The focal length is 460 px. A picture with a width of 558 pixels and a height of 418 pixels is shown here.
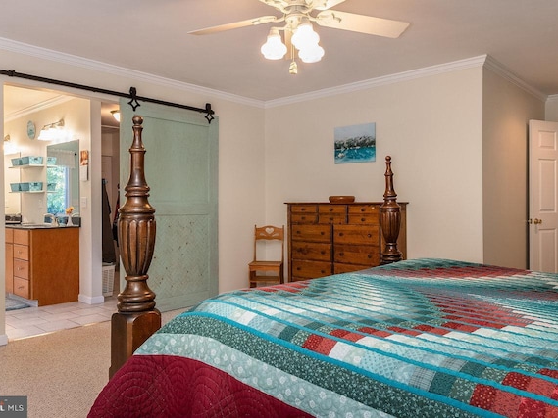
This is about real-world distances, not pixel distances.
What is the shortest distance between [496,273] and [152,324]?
170cm

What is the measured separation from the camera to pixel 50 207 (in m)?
5.77

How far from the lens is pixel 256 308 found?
4.63ft

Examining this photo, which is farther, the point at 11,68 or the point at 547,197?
the point at 547,197

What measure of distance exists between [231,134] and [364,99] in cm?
157

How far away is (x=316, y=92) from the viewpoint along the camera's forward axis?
206 inches

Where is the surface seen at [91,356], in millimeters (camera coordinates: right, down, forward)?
(-1354, 1070, 3293)

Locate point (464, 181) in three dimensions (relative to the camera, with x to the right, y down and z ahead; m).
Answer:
(1.70, -0.25, 4.21)

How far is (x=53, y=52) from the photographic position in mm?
3790

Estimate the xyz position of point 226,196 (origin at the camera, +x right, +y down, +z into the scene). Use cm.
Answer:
(-62, -15, 533)

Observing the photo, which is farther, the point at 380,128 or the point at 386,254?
the point at 380,128

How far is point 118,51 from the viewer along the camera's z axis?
3.83 m

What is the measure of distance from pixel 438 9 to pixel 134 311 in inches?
107

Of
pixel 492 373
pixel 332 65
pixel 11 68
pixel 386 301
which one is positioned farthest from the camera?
pixel 332 65

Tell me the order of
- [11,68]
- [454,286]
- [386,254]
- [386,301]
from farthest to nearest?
[11,68]
[386,254]
[454,286]
[386,301]

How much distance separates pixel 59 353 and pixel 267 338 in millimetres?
2744

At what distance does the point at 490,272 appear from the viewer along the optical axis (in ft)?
7.78

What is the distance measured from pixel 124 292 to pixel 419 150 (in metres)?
3.52

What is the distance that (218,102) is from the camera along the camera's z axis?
5203mm

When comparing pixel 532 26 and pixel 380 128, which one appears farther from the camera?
pixel 380 128

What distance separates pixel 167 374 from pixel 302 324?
45 centimetres

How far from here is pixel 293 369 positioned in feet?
3.75

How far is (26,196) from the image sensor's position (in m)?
6.30
